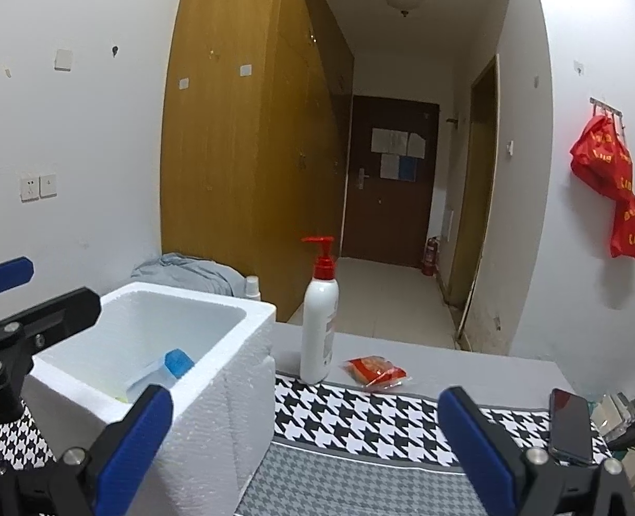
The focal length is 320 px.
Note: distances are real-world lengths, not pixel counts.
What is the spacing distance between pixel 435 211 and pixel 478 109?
157.8 cm

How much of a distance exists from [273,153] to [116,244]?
0.91 metres

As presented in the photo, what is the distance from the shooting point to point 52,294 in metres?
0.96

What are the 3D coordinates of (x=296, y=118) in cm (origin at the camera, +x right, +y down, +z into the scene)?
(-12.4, -86.8, 185.2)

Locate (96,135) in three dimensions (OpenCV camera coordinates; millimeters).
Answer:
(-947, -572, 1080)

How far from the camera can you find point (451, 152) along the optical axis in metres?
3.35

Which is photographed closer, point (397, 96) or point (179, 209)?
point (179, 209)

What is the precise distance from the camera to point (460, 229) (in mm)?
2620

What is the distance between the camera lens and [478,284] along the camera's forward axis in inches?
75.16

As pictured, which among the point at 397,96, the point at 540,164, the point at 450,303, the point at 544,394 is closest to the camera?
the point at 544,394

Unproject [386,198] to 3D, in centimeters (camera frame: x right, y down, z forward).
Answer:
(84.2, -73.3, 379.9)

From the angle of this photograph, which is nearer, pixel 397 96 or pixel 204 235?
pixel 204 235

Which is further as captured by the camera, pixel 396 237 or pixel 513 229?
pixel 396 237

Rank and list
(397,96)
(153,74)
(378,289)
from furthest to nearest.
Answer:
(397,96)
(378,289)
(153,74)

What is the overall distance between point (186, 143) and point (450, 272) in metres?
2.44

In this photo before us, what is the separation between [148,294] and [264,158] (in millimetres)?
1322

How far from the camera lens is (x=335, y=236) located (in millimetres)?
3677

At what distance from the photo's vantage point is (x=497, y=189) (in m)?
1.72

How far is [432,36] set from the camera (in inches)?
98.12

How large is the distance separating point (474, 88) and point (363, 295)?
7.033ft

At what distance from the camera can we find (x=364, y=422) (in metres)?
0.35

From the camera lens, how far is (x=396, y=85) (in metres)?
3.43

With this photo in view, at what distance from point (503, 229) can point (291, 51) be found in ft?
5.11
